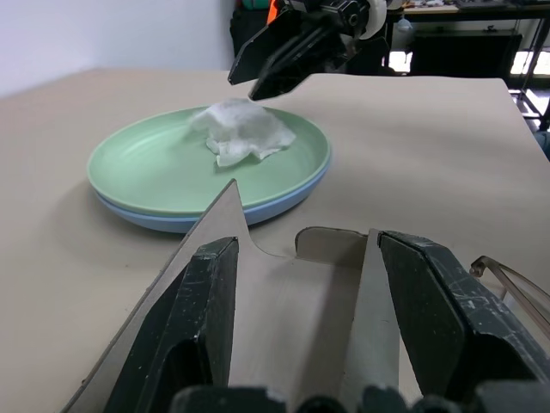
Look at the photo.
Does the tissue measure less than 0.14 m in width?
1: No 2: Yes
-> 2: Yes
If you start at the light blue plate at <256, 214> and move toward the tissue in the picture, do you go down or up?
1: up 2: down
-> 1: up
From the camera's view, to reach the tissue, which way must the mint green plate at <155, 168> travel horizontally?
1: right 2: left
-> 1: right
So if the mint green plate at <155, 168> were to go to where the light blue plate at <256, 214> is, what's that move in the camera's left/right, up/down and forward/back?
1: 0.093 m right, 0.040 m down and 0.081 m back 2: 0.093 m left, 0.040 m down and 0.081 m back 3: 0.093 m left, 0.040 m up and 0.081 m back 4: 0.093 m right, 0.040 m up and 0.081 m back
-> 1: 0.093 m right, 0.040 m down and 0.081 m back
